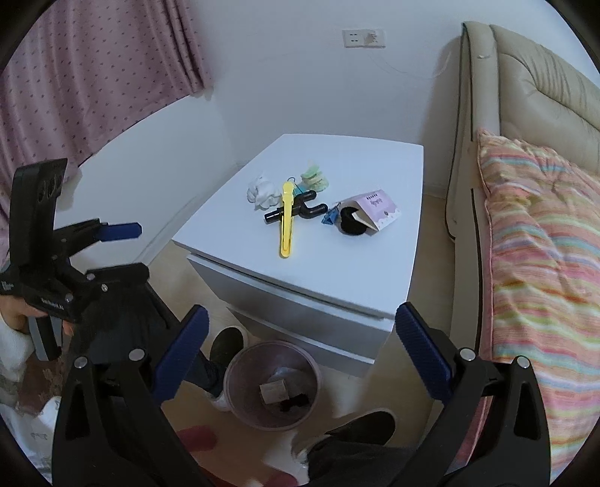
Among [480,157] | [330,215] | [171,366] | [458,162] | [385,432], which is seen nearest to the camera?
[171,366]

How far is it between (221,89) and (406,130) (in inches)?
40.76

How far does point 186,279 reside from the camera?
0.945 metres

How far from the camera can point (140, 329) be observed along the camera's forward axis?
0.281m

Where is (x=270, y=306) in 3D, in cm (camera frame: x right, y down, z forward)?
(-4.5, 9.8, 34.4)

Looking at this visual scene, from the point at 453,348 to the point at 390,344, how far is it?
0.630 meters

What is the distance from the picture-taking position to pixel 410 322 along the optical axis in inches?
3.59

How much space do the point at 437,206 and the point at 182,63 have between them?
1.538 metres

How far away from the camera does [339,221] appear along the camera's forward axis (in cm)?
29.7

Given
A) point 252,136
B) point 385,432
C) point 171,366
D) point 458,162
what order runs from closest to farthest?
point 171,366 < point 385,432 < point 458,162 < point 252,136

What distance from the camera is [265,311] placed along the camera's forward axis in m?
0.384

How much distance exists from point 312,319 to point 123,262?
3.556ft

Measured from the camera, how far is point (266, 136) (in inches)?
47.81

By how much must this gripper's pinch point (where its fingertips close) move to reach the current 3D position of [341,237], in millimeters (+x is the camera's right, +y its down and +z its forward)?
(49, -43, 149)

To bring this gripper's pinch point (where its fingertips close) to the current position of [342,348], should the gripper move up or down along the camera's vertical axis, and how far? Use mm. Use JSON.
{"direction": "down", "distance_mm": 146}

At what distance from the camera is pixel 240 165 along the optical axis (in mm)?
1475

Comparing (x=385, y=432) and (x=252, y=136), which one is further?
(x=252, y=136)

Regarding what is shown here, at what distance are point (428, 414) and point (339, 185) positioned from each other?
24.80 inches

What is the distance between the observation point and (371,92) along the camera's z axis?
2.620 feet

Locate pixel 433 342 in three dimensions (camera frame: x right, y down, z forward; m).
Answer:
(0.052, 0.039, 0.074)

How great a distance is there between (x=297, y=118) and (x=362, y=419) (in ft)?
4.119

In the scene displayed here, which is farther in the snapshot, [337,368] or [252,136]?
[252,136]

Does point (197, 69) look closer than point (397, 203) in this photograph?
No

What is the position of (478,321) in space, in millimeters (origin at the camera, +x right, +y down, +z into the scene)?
(318, 141, 304)

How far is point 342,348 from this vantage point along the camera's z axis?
36.1cm

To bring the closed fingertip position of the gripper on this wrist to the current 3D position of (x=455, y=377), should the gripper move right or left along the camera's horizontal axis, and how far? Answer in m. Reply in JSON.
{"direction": "right", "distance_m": 0.053}

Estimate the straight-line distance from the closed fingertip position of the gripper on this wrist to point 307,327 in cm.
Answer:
24.1
